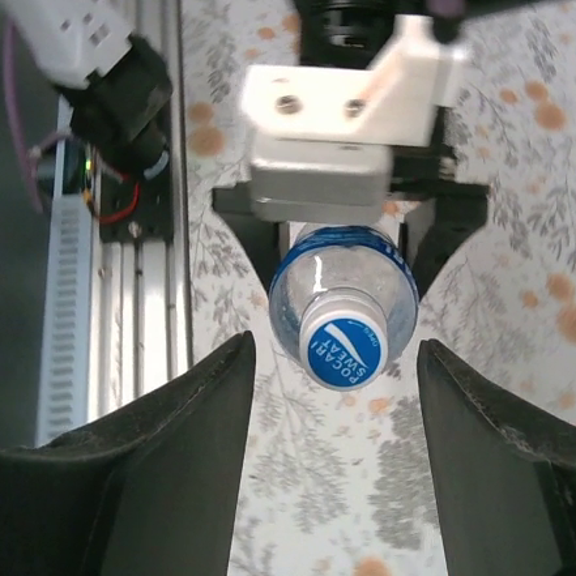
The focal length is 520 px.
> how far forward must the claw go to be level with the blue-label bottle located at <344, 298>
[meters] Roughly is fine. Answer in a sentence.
The forward distance from the fingertips along the gripper's axis to the blue-label bottle located at <344, 298> is 0.03 meters.
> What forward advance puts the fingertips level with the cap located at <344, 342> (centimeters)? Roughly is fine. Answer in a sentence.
The along-axis distance from the fingertips to the cap located at <344, 342> works out to 1 centimeter.
